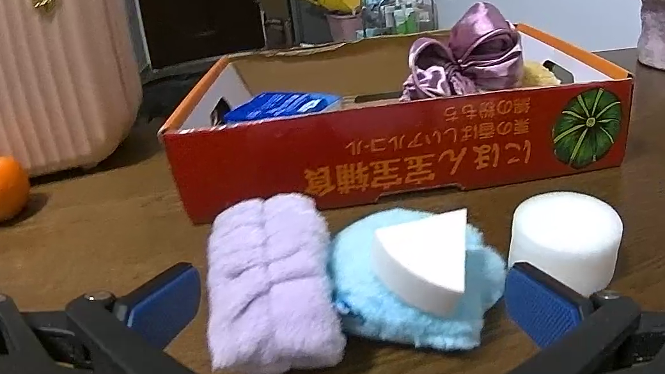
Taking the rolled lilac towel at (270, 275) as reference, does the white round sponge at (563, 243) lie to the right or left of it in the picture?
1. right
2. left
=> 1
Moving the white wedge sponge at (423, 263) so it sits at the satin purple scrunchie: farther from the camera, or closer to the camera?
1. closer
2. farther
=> 2
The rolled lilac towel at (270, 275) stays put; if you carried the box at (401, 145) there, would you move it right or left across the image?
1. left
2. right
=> 1
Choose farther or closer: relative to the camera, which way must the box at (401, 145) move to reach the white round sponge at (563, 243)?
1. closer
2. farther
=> 1
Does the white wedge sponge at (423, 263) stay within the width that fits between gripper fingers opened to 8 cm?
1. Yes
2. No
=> 1
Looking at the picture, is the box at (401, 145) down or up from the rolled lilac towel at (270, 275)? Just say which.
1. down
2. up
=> 2
